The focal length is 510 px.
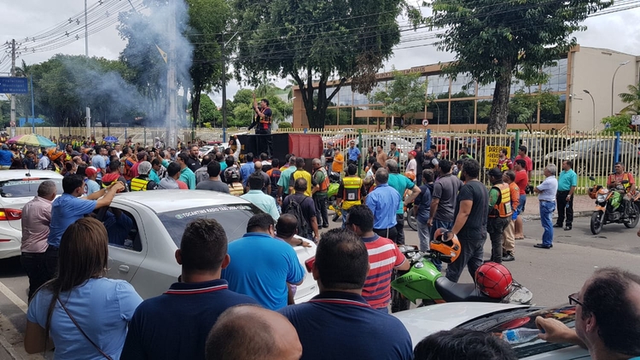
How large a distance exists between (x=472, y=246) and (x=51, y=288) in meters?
5.03

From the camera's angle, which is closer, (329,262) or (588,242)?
(329,262)

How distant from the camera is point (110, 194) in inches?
197

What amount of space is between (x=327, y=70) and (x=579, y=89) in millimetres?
24719

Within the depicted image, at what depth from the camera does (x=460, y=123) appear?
50.0m

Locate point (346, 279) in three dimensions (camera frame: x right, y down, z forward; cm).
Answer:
(12, 47, 242)

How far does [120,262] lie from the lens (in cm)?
496

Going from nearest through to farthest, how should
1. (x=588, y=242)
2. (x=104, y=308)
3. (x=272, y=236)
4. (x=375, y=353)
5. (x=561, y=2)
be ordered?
1. (x=375, y=353)
2. (x=104, y=308)
3. (x=272, y=236)
4. (x=588, y=242)
5. (x=561, y=2)

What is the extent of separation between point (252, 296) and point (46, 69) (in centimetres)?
7885

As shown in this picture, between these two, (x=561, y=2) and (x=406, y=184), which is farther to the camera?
(x=561, y=2)

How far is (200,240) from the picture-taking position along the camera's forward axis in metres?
2.60

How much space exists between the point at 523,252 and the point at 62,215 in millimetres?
7974

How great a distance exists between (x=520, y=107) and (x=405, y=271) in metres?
37.7

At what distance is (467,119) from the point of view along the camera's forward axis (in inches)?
1937

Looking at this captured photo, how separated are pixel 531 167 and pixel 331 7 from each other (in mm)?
18838

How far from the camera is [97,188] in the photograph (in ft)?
27.5

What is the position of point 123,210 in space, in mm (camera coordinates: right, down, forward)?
(-2004, 309, 5223)

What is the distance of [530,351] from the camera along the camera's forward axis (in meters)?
2.66

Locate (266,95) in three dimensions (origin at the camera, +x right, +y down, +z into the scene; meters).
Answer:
(-7.65, -12.06, 73.56)

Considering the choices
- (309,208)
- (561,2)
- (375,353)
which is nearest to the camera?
(375,353)

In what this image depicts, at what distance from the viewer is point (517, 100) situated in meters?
39.8

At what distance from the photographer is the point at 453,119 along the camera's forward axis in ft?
166

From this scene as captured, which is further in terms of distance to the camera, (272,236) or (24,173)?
(24,173)
